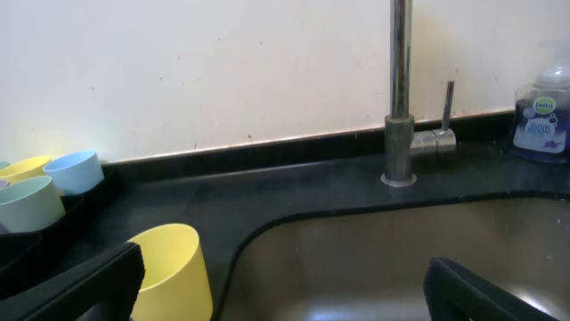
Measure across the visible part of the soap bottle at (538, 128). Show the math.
Actual size ≈ 11.8 cm
Endpoints: (538, 73), (538, 160)
Size in pixels = 160 - 73 = 87 px
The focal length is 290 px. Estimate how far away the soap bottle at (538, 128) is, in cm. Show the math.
Depth = focal length · actual size / size in pixels = 290 · 11.8 / 87 = 39.3 cm
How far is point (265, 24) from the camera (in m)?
0.420
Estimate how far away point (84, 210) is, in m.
0.432
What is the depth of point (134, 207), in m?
0.466
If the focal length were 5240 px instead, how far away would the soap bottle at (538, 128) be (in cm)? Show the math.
Depth = focal length · actual size / size in pixels = 5240 · 11.8 / 87 = 710.7 cm
